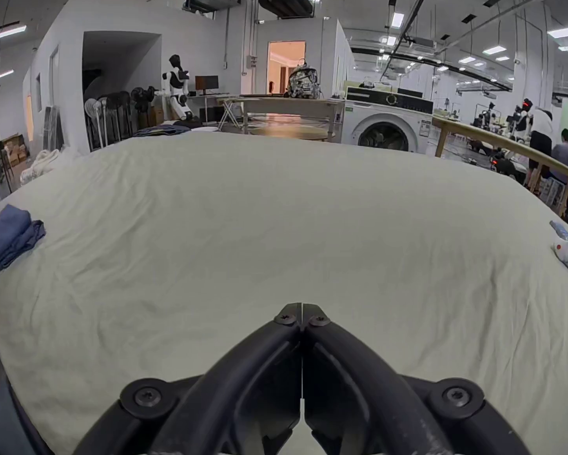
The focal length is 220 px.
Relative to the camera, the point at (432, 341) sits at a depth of 7 inches.
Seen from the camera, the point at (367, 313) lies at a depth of 9 inches.
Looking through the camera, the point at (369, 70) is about 249 inches away.
